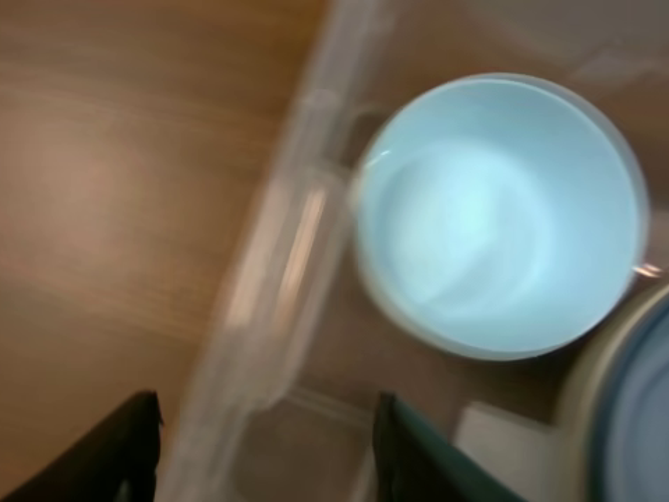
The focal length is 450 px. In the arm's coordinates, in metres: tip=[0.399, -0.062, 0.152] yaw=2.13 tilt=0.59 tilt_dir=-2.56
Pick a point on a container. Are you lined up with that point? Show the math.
Container: pixel (304, 354)
Where the gripper would land: (271, 349)
Error right in the image ≈ 0.019 m
Error up in the image ≈ -0.002 m
Image right, in the arm's axes = (cos(yaw), sin(yaw)) = (cos(2.13), sin(2.13)) = (-0.531, 0.848)
Image up, in the arm's axes = (-sin(yaw), cos(yaw)) = (-0.848, -0.531)
Move = error right × image right + error up × image up = 0.019 × (-0.531, 0.848) + (-0.002) × (-0.848, -0.531) = (-0.008, 0.017) m
Goal = tip + move = (0.399, -0.062) + (-0.008, 0.017) = (0.391, -0.045) m
Distance to move = √((-0.008)² + 0.017²) = 0.019 m
Lined up (within 0.02 m)? 0.019 < 0.02, so yes
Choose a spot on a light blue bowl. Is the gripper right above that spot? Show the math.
Light blue bowl: pixel (502, 214)
Where the gripper would land: (271, 349)
Error right in the image ≈ 0.118 m
Error up in the image ≈ 0.071 m
Image right, in the arm's axes = (cos(yaw), sin(yaw)) = (cos(2.13), sin(2.13)) = (-0.531, 0.848)
Image up, in the arm's axes = (-sin(yaw), cos(yaw)) = (-0.848, -0.531)
Move = error right × image right + error up × image up = 0.118 × (-0.531, 0.848) + 0.071 × (-0.848, -0.531) = (-0.123, 0.062) m
Goal = tip + move = (0.399, -0.062) + (-0.123, 0.062) = (0.276, 0.000) m
Distance to move = √((-0.123)² + 0.062²) = 0.138 m
Lined up (within 0.02 m)? 0.138 ≥ 0.02, so no
